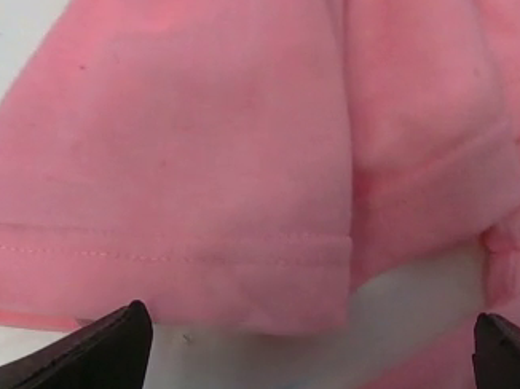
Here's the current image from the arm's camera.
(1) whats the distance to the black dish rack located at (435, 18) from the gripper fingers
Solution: The camera can't see the black dish rack from here.
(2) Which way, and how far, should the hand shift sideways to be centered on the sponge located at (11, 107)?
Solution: I can't see the sponge here.
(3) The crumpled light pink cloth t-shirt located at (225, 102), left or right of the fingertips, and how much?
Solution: Left: 22 mm
